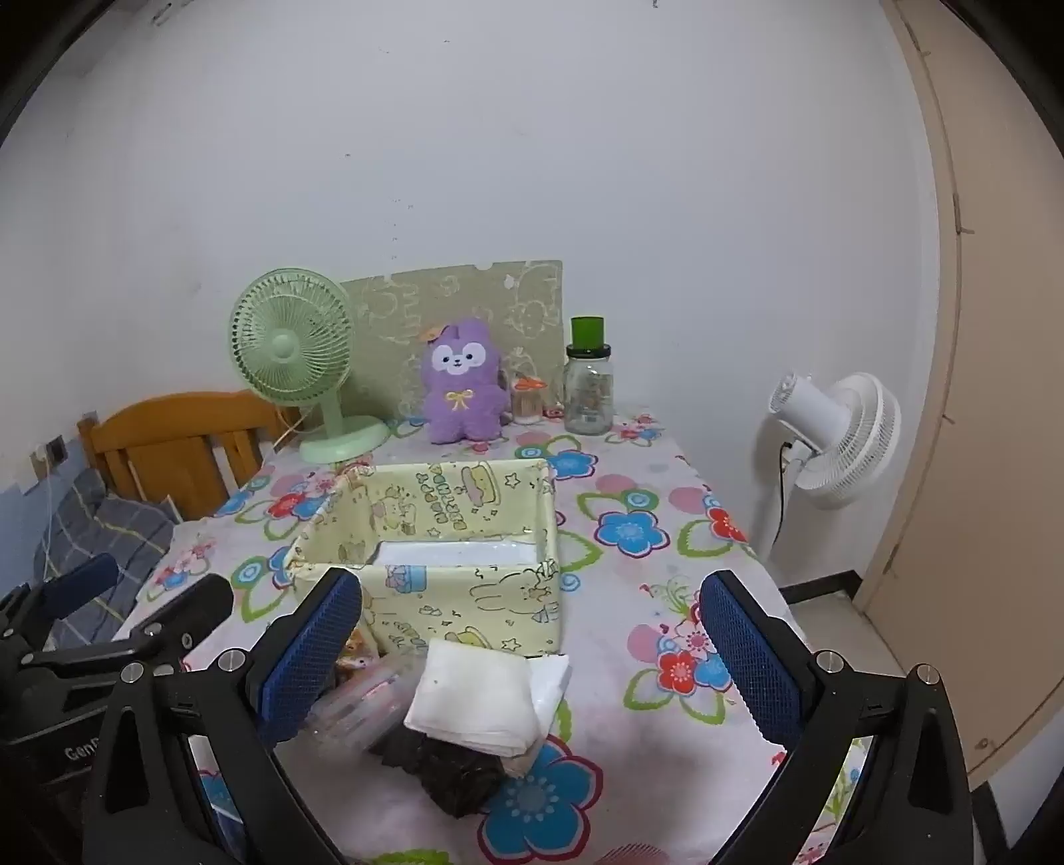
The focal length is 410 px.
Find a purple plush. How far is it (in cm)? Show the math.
Pixel: (467, 400)
Opposite edges: (423, 383), (498, 378)
Apparent span = √((498 - 423)² + (383 - 378)²) = 75 px
Physical span ≈ 12.8 cm
Depth = focal length · physical span / apparent span = 410 · 12.8 / 75 = 70.0 cm
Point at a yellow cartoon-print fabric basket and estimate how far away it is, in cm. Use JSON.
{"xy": [507, 608], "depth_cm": 26.4}
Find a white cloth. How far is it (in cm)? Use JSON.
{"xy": [474, 694], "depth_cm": 22.1}
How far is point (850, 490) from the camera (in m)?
0.58
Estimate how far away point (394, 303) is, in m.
0.71
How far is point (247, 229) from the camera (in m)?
0.61
